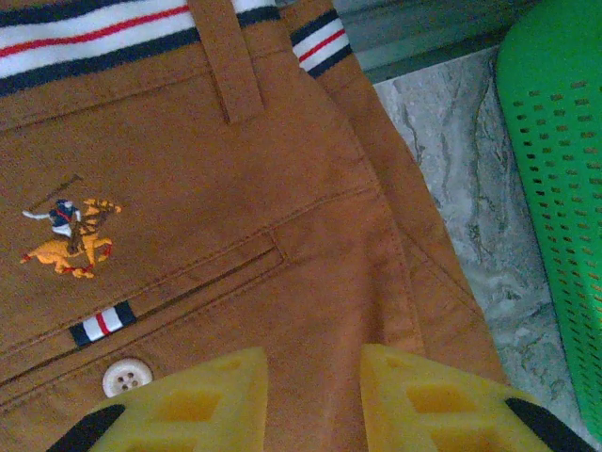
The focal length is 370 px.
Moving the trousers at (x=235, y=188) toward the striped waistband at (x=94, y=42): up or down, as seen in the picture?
Up.

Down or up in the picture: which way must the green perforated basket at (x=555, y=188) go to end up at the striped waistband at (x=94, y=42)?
Up.

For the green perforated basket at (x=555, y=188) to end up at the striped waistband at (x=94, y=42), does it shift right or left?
Left.

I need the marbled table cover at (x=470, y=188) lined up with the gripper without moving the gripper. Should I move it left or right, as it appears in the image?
Left.

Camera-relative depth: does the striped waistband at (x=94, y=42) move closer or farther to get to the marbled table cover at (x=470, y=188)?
Farther.

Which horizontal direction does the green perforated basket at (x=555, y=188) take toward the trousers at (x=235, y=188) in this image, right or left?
Left.

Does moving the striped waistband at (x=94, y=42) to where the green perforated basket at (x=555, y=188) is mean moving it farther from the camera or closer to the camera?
Farther.

